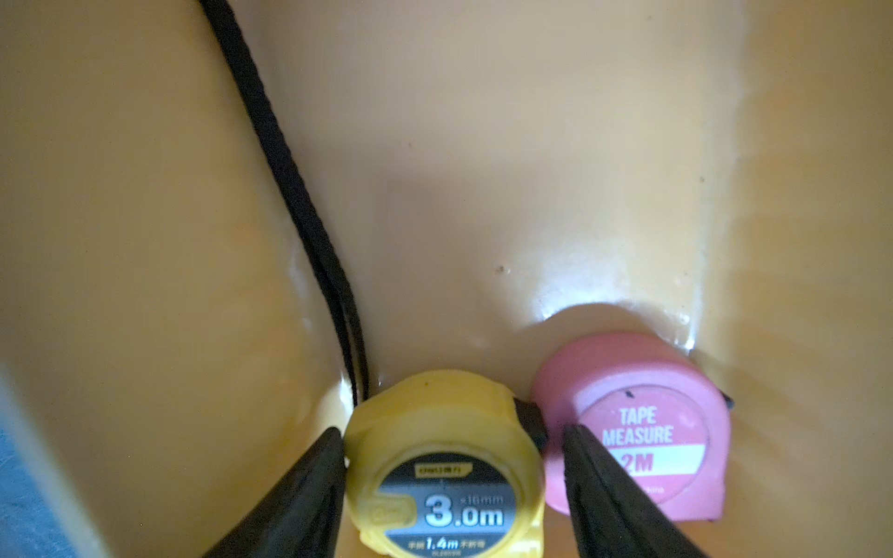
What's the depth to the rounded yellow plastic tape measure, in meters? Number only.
0.085
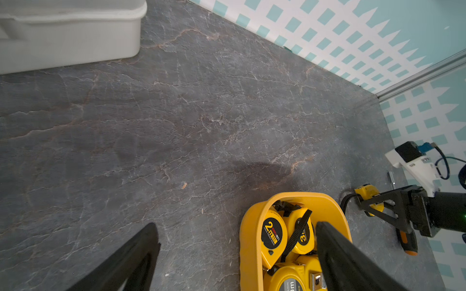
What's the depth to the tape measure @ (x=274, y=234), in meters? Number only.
0.218
